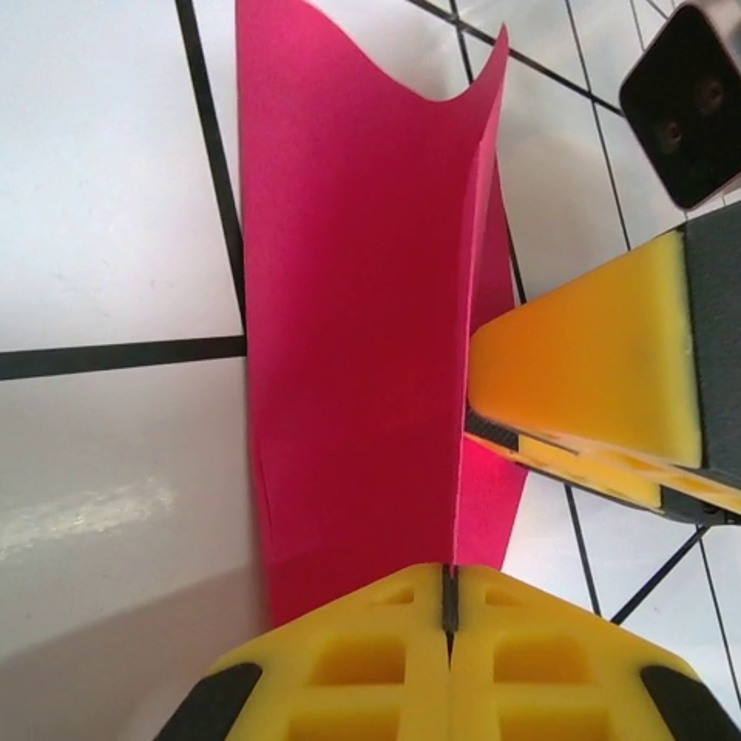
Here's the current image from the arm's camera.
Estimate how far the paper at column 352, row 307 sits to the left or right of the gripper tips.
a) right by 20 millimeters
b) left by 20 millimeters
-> b)
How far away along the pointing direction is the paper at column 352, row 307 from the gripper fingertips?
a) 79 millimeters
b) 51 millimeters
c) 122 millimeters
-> b)
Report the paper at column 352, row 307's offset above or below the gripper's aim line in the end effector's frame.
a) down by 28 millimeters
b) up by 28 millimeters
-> b)
